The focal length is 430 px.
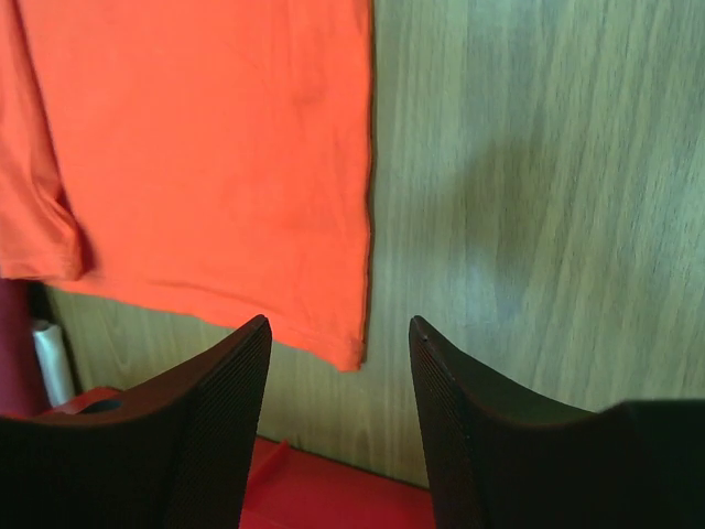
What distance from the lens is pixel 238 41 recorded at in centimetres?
20.5

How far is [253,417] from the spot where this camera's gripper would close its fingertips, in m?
0.041

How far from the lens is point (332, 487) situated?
24.0cm

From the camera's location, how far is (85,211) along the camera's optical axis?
29.8 centimetres

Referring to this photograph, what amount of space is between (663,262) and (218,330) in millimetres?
238

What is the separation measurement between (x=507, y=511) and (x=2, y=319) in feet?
1.304

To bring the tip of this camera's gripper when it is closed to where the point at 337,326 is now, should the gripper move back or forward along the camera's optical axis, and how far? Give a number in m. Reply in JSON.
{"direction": "forward", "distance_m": 0.076}

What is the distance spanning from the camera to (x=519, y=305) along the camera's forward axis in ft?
0.608

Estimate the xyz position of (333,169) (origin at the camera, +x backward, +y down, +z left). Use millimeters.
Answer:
(-202, -47, 10)

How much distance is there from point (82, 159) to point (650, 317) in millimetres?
331

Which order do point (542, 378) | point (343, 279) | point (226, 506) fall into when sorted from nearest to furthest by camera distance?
point (226, 506)
point (542, 378)
point (343, 279)

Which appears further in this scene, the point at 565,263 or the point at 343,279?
the point at 343,279

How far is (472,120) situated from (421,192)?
0.036 meters

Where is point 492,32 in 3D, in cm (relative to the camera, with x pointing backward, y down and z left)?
(-15.8, -8.8, -5.1)

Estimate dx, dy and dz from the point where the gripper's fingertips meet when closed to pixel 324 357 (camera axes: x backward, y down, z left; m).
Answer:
(-0.085, 0.029, 0.010)

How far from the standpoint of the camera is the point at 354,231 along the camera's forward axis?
0.205 metres

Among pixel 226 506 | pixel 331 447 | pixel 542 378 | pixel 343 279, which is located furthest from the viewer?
pixel 331 447

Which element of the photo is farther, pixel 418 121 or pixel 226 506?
pixel 418 121

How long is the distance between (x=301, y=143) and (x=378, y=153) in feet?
0.130

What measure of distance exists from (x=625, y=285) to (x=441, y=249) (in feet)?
0.240

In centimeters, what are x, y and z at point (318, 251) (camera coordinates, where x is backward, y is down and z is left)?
(-22.0, -0.9, 1.9)

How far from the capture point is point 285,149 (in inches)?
8.34

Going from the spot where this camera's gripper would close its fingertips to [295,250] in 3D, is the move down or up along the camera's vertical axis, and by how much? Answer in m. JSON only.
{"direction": "up", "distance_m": 0.029}

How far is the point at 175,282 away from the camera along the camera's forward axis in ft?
0.913

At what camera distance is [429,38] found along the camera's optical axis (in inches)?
6.64

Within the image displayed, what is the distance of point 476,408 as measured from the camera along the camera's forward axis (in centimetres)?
7.0

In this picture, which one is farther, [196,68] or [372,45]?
[196,68]
